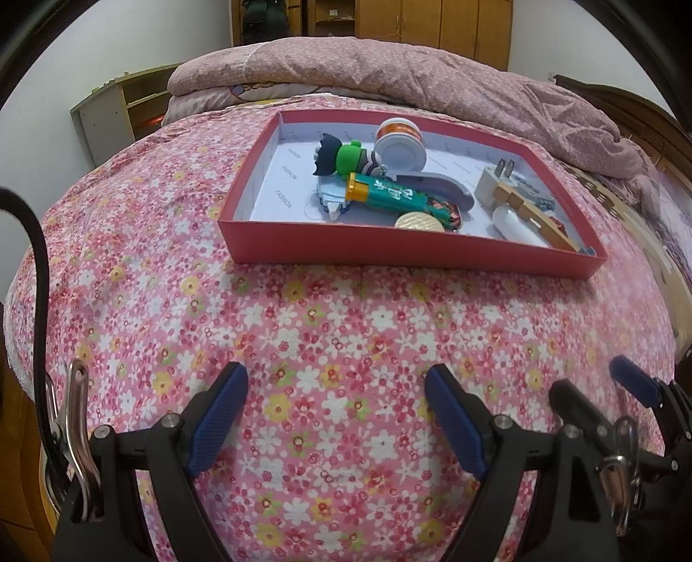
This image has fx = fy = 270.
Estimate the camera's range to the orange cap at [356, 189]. Somewhere near 148mm.
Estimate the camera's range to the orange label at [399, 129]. Somewhere near 165mm.
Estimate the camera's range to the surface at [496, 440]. Somewhere near 62mm.
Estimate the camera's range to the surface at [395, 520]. Somewhere near 78mm.
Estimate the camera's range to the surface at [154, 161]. Somewhere near 241mm.
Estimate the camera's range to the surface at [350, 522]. Somewhere near 79mm.
